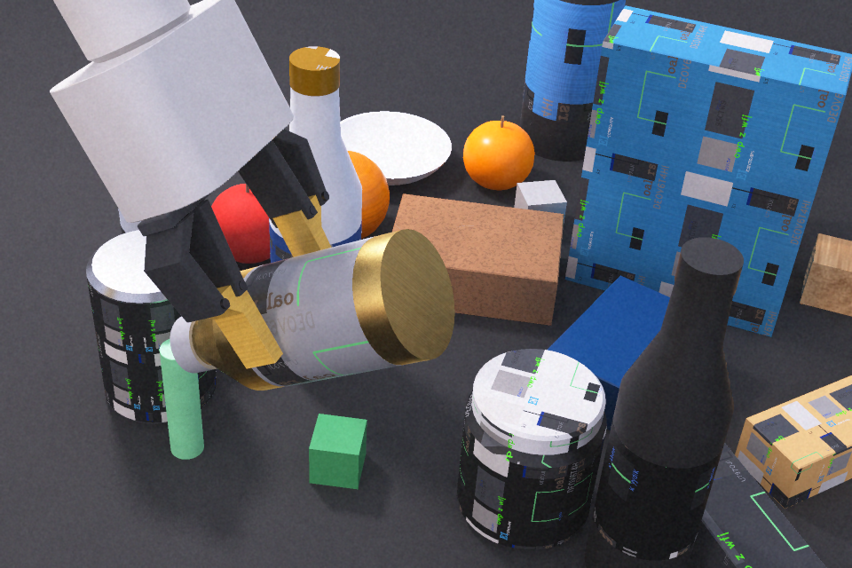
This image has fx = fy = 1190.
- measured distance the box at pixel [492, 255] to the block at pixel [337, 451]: 218 millimetres
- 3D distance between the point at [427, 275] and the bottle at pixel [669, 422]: 156 millimetres
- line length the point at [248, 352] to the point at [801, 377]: 471 millimetres
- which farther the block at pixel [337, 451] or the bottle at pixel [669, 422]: the block
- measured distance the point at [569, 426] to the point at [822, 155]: 275 millimetres
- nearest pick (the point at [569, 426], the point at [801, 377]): the point at [569, 426]
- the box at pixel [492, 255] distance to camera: 879 millimetres
